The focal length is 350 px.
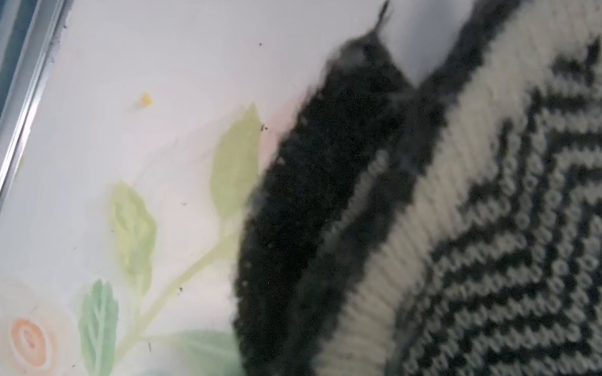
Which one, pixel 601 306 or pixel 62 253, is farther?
pixel 62 253

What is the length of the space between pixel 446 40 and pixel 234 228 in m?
0.093

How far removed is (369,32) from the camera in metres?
0.113

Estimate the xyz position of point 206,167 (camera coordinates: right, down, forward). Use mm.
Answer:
(-34, -6, 137)

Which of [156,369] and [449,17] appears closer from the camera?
[449,17]

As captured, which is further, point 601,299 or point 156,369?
point 156,369

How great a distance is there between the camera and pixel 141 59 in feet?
0.476

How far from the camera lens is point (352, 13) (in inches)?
4.52

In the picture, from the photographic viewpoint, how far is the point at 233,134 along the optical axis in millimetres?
132

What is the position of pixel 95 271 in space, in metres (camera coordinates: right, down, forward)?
(-0.087, 0.035, 0.159)

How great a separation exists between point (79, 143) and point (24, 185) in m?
0.037

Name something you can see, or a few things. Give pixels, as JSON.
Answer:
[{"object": "scarf", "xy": [556, 304]}]

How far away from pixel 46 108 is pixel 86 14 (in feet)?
0.133

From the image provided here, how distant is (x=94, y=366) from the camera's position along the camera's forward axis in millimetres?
163

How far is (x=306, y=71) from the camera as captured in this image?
12.1 cm

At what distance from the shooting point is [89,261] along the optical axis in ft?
0.526

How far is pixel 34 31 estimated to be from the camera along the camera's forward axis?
0.601 feet

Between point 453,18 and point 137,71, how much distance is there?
0.114 meters
